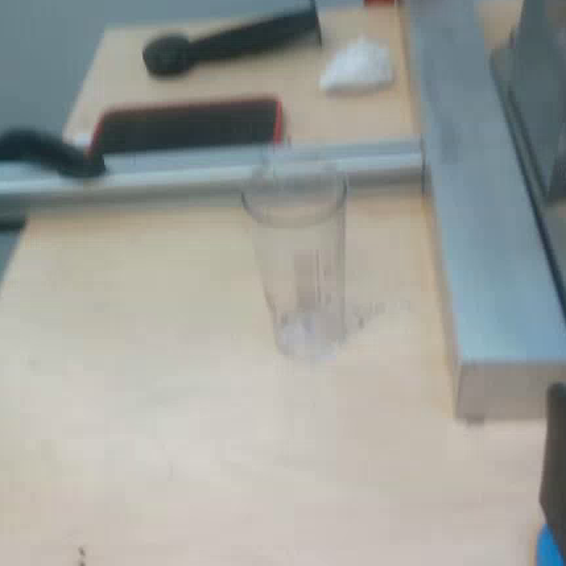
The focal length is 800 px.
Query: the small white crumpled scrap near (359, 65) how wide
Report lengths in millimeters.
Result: 51 mm
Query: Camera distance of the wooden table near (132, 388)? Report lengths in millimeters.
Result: 460 mm
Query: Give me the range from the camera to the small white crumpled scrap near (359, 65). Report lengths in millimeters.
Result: 636 mm
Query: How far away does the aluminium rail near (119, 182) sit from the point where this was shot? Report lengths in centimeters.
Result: 56.3 cm
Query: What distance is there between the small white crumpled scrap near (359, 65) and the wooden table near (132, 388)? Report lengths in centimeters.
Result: 33.1 cm
